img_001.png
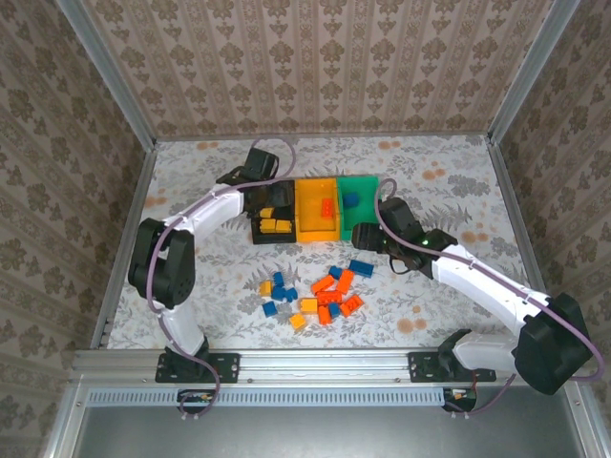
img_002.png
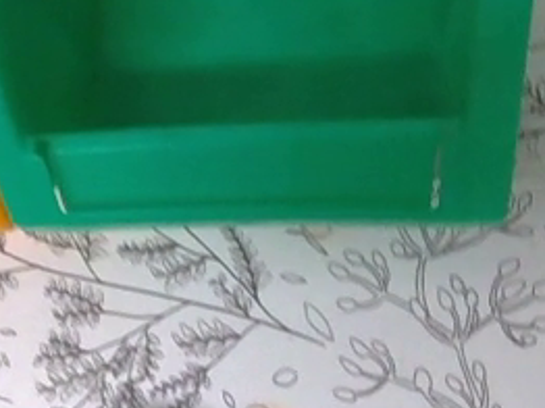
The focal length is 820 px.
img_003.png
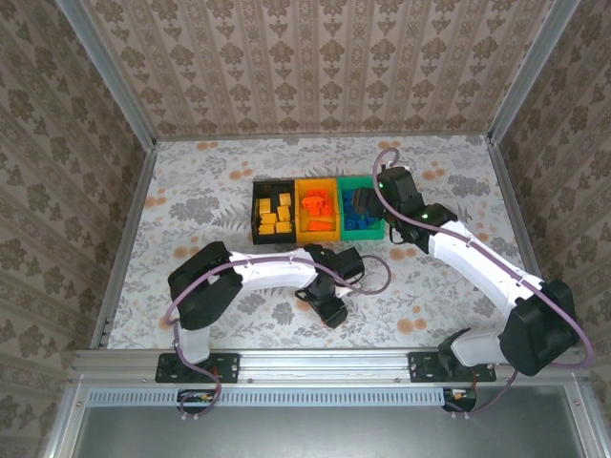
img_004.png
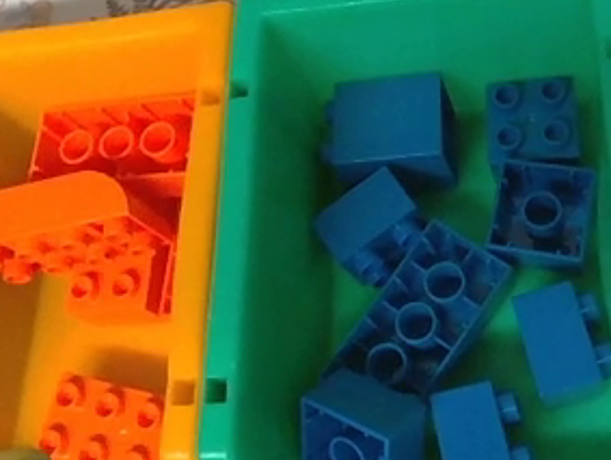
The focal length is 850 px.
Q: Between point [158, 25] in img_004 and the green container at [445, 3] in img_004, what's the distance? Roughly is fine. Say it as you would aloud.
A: nine centimetres
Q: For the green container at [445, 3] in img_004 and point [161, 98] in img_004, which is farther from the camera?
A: point [161, 98] in img_004
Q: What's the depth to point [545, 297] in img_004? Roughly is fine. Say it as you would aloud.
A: twenty-five centimetres
